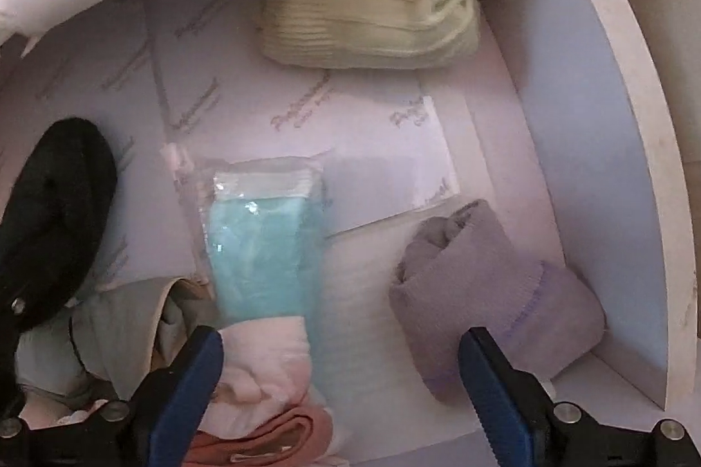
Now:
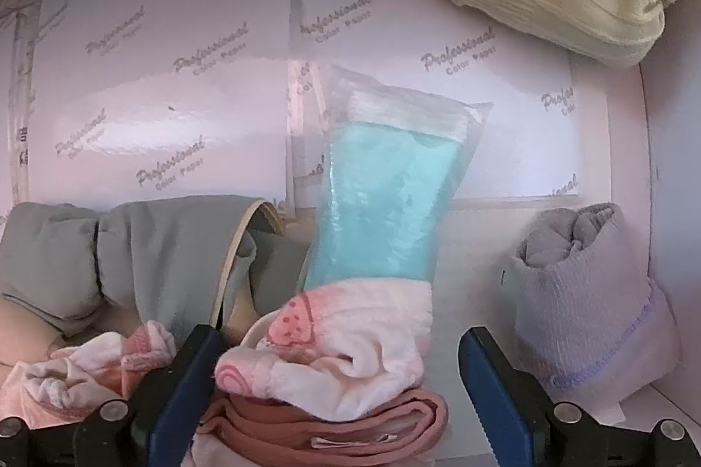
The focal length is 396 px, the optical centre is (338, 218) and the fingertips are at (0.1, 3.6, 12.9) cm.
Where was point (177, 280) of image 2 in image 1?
[128, 352]
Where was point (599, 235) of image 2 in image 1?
[455, 240]
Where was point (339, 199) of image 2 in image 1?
[216, 267]
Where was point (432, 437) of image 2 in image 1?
[316, 444]
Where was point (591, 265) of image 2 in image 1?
[441, 272]
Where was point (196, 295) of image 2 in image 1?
[141, 362]
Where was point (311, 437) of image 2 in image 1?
[230, 454]
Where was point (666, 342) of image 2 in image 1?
[577, 316]
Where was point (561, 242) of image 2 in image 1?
[430, 251]
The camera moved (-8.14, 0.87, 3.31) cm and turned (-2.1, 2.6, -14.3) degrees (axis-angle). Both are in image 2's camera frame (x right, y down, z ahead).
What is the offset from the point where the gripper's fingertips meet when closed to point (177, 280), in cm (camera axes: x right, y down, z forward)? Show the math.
Match in image 1: (128, 352)
Lens distortion: too large to triangulate
Estimated depth ≈ 18.3 cm
Right of the camera ≈ -8.0 cm
Down from the camera ≈ 3.1 cm
From the fingertips = (right, down, depth) − fingertips = (-8.0, 3.1, 18.3) − (0.1, 3.6, 12.9) = (-8.1, -0.5, 5.4) cm
Between the fingers? no
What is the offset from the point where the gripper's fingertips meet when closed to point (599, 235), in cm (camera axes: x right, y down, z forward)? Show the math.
Match in image 1: (455, 240)
Lens distortion: too large to triangulate
Estimated depth ≈ 16.6 cm
Right of the camera ≈ 13.0 cm
Down from the camera ≈ 0.9 cm
From the fingertips = (right, down, depth) − fingertips = (13.0, 0.9, 16.6) − (0.1, 3.6, 12.9) = (12.9, -2.7, 3.7) cm
Between the fingers? no
